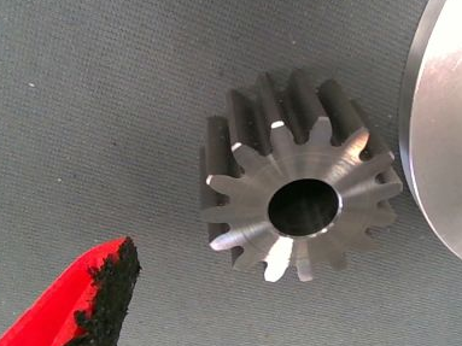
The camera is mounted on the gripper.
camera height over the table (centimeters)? approximately 10.2 centimetres
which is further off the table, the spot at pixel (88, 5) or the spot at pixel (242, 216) the spot at pixel (242, 216)
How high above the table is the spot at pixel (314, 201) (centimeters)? approximately 2.0 centimetres
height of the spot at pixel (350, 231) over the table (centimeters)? approximately 2.5 centimetres
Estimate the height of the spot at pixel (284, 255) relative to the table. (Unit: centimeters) approximately 2.5 centimetres
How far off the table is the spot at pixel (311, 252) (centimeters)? approximately 2.6 centimetres
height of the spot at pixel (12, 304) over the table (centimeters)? approximately 0.0 centimetres
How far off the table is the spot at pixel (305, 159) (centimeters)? approximately 2.5 centimetres
